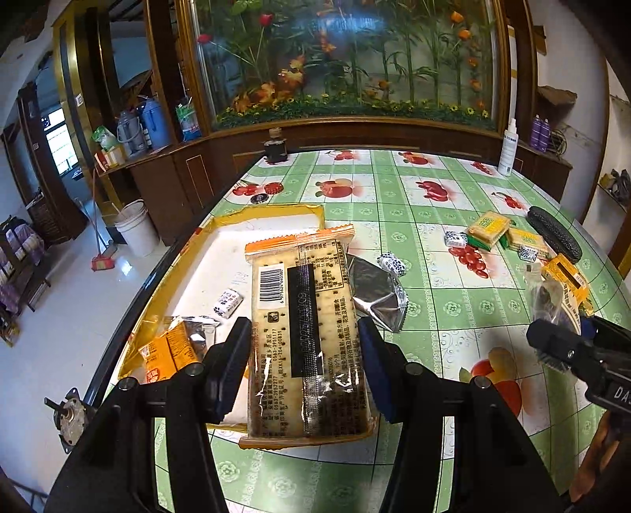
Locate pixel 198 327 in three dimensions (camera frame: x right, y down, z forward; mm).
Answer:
(-110, 72, 231)

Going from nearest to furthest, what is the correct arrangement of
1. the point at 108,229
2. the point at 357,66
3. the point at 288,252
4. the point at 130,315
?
the point at 288,252
the point at 130,315
the point at 357,66
the point at 108,229

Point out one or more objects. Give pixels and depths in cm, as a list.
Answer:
- orange-edged cracker pack [306, 339]: 11.0 cm
- gold-rimmed box [276, 225]: 36.6 cm
- table [454, 316]: 22.7 cm

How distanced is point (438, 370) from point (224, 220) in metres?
0.360

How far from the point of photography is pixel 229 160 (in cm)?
135.0

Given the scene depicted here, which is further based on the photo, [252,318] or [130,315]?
[130,315]

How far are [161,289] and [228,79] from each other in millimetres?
1372

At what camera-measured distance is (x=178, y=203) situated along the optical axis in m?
1.427

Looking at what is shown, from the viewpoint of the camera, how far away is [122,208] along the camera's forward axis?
5.178 feet

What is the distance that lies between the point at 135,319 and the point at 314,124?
1.217 m

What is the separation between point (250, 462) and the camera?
0.147 meters

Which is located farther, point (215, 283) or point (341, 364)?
point (215, 283)

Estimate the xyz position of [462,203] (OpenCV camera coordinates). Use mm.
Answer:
(308, -107, 391)

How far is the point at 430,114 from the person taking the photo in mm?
1032

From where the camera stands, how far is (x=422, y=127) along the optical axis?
1.051 meters

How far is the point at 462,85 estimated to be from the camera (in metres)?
0.889

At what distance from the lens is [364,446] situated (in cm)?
14.9

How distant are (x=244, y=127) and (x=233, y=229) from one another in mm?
1099
